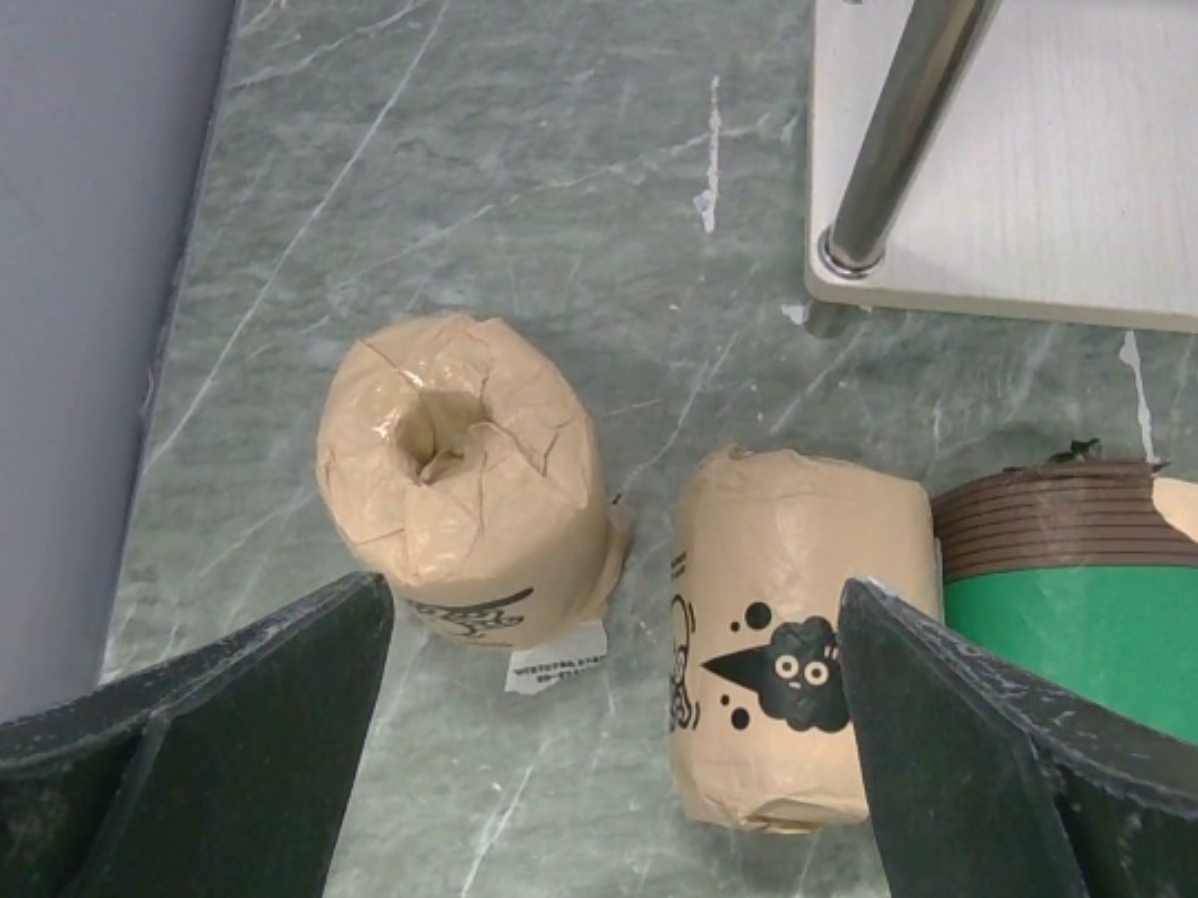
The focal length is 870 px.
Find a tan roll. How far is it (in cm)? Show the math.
Position in the image: (785, 525)
Edges: (805, 459), (805, 827)
Size in pixels = 827 - 459 = 368 px
Real size ≈ 13.2 cm
Depth = focal length × real size / size in pixels = 870 × 13.2 / 368 = 31.2 cm
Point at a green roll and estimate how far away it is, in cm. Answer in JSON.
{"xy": [1085, 565], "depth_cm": 31.5}
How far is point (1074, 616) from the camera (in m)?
0.31
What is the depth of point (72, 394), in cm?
40.1
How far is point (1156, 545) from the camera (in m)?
0.32
